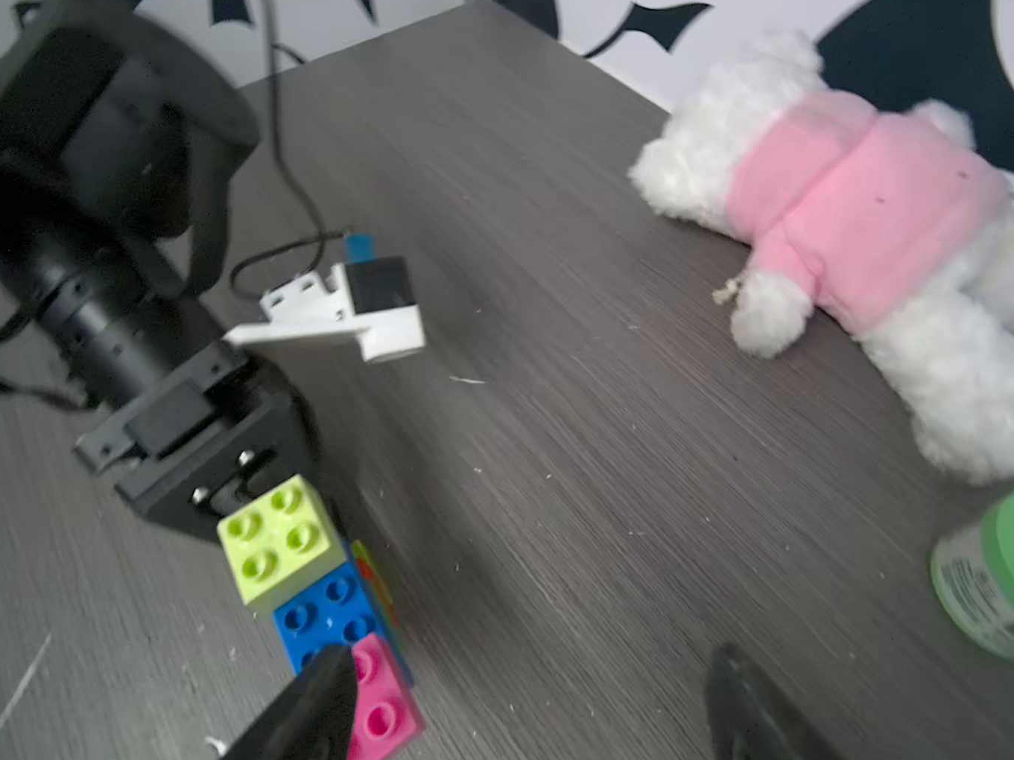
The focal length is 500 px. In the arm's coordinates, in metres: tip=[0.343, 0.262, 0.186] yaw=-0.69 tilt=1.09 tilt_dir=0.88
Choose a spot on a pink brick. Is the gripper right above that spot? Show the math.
Pink brick: pixel (387, 714)
Where the gripper would land: (541, 730)
Gap right in the image ~ -0.049 m
Gap up in the image ~ -0.002 m
Image right, in the arm's axes = (cos(yaw), sin(yaw)) = (cos(-0.69), sin(-0.69)) = (0.771, -0.637)
Image up, in the arm's axes = (-sin(yaw), cos(yaw)) = (0.637, 0.771)
Move = gap right * image right + gap up * image up = -0.049 * (0.771, -0.637) + (-0.002) * (0.637, 0.771) = (-0.039, 0.030) m
Target = tip + move = (0.343, 0.262) + (-0.039, 0.030) = (0.304, 0.292) m
Distance to move = sqrt((-0.039)**2 + 0.030**2) = 0.049 m
Lined up (within 0.02 m)? 0.049 >= 0.02, so no
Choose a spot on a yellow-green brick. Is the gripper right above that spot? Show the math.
Yellow-green brick: pixel (282, 547)
Where the gripper would land: (541, 730)
Gap right in the image ~ -0.092 m
Gap up in the image ~ 0.044 m
Image right, in the arm's axes = (cos(yaw), sin(yaw)) = (cos(-0.69), sin(-0.69)) = (0.771, -0.637)
Image up, in the arm's axes = (-sin(yaw), cos(yaw)) = (0.637, 0.771)
Move = gap right * image right + gap up * image up = -0.092 * (0.771, -0.637) + 0.044 * (0.637, 0.771) = (-0.043, 0.093) m
Target = tip + move = (0.343, 0.262) + (-0.043, 0.093) = (0.300, 0.355) m
Distance to move = sqrt((-0.043)**2 + 0.093**2) = 0.102 m
Lined up (within 0.02 m)? 0.102 >= 0.02, so no
